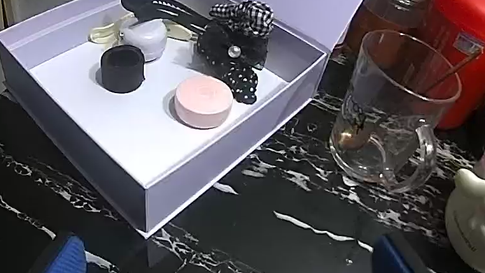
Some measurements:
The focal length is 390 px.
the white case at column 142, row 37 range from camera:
373 millimeters
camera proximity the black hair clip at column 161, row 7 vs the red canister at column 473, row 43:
the red canister
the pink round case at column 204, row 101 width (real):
53 millimeters
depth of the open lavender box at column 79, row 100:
348 millimeters
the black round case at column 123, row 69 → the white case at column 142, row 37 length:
45 millimeters
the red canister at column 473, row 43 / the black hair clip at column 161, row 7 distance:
317 millimeters
